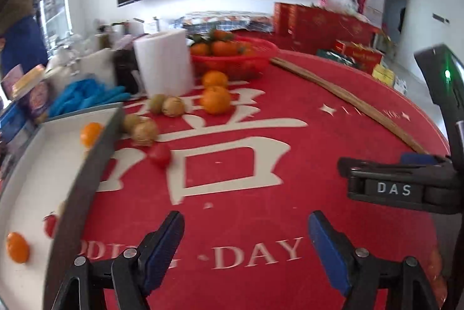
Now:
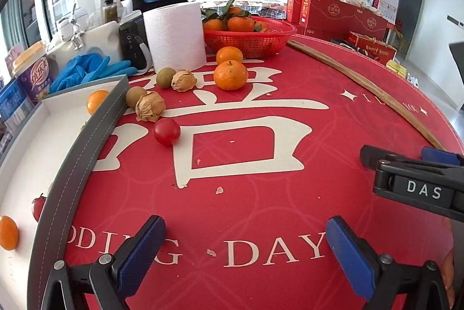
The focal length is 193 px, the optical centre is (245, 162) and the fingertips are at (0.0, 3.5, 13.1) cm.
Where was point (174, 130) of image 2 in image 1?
[167, 154]
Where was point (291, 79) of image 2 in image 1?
[273, 98]
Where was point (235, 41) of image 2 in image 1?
[219, 65]
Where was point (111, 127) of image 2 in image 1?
[111, 151]
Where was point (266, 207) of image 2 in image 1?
[248, 218]
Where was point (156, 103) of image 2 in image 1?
[150, 130]
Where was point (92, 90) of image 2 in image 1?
[90, 115]
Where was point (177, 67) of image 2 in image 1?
[167, 92]
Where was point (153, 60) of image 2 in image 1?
[145, 86]
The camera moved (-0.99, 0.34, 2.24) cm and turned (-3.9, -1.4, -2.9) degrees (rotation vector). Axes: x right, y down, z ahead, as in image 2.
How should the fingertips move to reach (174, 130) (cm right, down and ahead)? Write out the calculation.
Match in image 1: (167, 154)
Lens distortion: small
Corrected for the turn = (167, 154) rotated by (3.9, 1.4, 2.9) degrees = (173, 137)
Shift in y = 137 − 130 = 7 px, too small to triangulate
Estimated depth ≈ 14.6 cm
Right of the camera ≈ -5.8 cm
Down from the camera ≈ -2.5 cm
Offset = (right, down, depth) − fingertips = (-5.8, -2.5, 14.6) − (0.0, 3.5, 13.1) = (-5.8, -6.0, 1.5) cm
Is that point where the fingertips would close? no
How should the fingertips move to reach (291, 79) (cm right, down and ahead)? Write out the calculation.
Match in image 1: (273, 98)
Lens distortion: small
Corrected for the turn = (273, 98) rotated by (3.9, 1.4, 2.9) degrees = (282, 84)
Shift in x = 282 − 291 = -9 px, too small to triangulate
Estimated depth ≈ 23.4 cm
Right of the camera ≈ 6.1 cm
Down from the camera ≈ -11.0 cm
Offset = (right, down, depth) − fingertips = (6.1, -11.0, 23.4) − (0.0, 3.5, 13.1) = (6.1, -14.5, 10.3) cm
Is that point where the fingertips would close? no
